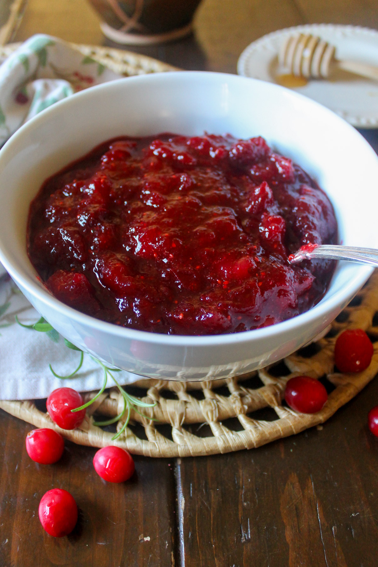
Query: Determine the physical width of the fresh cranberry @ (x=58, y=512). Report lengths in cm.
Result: 1.4
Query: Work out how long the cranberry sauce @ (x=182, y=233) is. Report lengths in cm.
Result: 12.4
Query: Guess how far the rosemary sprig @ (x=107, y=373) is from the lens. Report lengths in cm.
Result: 28.1
